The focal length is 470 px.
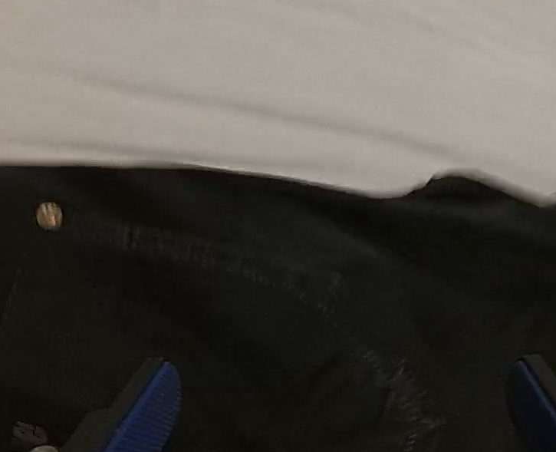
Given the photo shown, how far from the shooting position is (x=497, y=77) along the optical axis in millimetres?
378

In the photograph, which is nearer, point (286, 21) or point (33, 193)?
point (33, 193)

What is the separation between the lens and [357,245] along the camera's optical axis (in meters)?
0.20

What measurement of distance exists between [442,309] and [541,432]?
0.10 meters

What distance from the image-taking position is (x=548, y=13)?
61.2 centimetres

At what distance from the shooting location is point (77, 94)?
0.778 feet

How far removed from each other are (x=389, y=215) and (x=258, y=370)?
0.10 metres

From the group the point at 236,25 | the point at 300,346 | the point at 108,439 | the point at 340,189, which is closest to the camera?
the point at 108,439

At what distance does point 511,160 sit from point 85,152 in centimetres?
26.4

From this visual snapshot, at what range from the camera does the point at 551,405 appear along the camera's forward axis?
3.21 inches

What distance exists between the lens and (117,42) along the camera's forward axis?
11.07 inches

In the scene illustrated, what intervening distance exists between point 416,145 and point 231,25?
165mm

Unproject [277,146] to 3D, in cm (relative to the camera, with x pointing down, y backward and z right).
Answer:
(-4.1, -24.4, -0.1)

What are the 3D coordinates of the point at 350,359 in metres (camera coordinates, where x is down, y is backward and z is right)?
(0.048, -0.162, 0.025)

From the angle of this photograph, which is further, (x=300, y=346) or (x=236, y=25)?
(x=236, y=25)

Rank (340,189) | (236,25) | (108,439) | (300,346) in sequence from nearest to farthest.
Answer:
1. (108,439)
2. (300,346)
3. (340,189)
4. (236,25)

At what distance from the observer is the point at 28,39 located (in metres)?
0.27

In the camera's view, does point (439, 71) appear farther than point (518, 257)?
Yes

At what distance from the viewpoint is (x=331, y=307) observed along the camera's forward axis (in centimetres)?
17.5

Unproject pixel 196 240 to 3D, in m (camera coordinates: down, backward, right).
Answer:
(0.006, -0.181, -0.032)

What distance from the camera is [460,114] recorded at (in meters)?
0.31

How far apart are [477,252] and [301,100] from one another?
140 mm

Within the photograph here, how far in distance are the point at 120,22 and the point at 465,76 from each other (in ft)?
0.92
